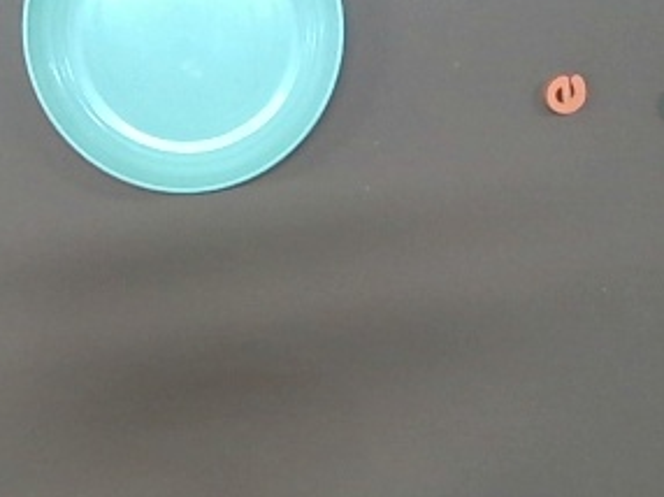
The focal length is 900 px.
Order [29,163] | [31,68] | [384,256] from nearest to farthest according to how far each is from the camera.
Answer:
[31,68] → [29,163] → [384,256]

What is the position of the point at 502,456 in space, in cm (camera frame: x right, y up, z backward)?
(11.9, -14.7, -66.1)

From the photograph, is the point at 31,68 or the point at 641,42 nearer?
the point at 31,68

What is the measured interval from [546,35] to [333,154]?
0.16m

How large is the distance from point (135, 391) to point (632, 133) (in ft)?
1.24

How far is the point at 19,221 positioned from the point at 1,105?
0.08 metres

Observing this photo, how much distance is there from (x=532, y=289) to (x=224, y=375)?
219 mm

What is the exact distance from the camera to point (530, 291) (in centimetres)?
63.4

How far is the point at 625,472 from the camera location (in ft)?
2.21

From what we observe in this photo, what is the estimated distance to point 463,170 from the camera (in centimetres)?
60.8

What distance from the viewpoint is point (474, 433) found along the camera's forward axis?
2.147ft

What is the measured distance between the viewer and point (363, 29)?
57.8 centimetres

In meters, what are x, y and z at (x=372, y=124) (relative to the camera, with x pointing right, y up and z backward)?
(0.025, 0.082, -0.594)

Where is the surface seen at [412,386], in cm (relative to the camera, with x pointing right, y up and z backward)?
(5.4, -9.6, -64.1)

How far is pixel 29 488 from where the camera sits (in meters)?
0.63

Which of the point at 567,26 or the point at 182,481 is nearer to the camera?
the point at 567,26

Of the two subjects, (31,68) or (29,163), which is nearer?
(31,68)

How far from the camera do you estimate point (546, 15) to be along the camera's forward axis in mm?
589

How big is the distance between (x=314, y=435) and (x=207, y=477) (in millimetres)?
82

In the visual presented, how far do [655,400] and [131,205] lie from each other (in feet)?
1.28

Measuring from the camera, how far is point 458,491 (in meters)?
0.66

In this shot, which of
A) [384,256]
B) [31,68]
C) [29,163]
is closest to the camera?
[31,68]

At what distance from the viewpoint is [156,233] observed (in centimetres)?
59.5
